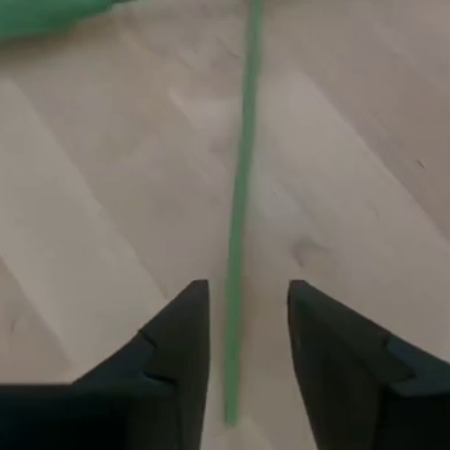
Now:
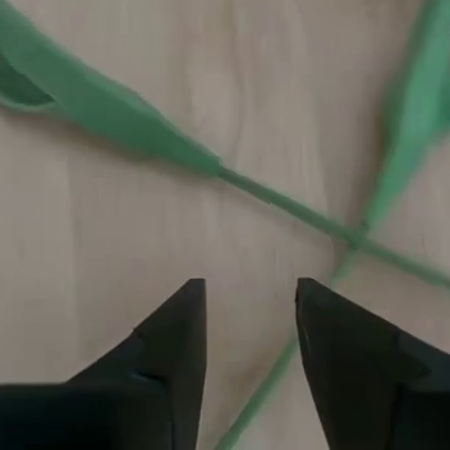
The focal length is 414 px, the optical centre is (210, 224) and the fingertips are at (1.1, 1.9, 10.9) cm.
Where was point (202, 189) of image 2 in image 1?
[117, 26]
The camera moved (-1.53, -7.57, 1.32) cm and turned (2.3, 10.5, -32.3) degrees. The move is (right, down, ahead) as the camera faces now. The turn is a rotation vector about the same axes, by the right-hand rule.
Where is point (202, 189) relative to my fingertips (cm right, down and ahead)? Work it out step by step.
Same point in image 1: (117, 26)
Lens distortion: small
Corrected for the turn = (117, 26) rotated by (-2.3, -10.5, 32.3) degrees = (161, -1)
Disparity in y = -1 - 189 = -190 px
Pixels from centre = -1 - 224 = -225 px
Depth = (focal length × move down - pixels from centre × move ahead) / disparity = (414 × (-7.57) - (-225) × 1.32) / (-190) = (-3133.98 - (-297)) / (-190) = -2836.98 / (-190) = 14.9 cm
Right of the camera = (x - centre x) × depth / focal length = (202 - 210) × 14.9 / 414 = -0.3 cm
Down from the camera = (y - centre y) × depth / focal length = (189 - 224) × 14.9 / 414 = -1.3 cm
From the fingertips = (right, down, depth) - fingertips = (-0.3, -1.3, 14.9) - (1.1, 1.9, 10.9) = (-1.4, -3.2, 4.0) cm
Between the fingers? no
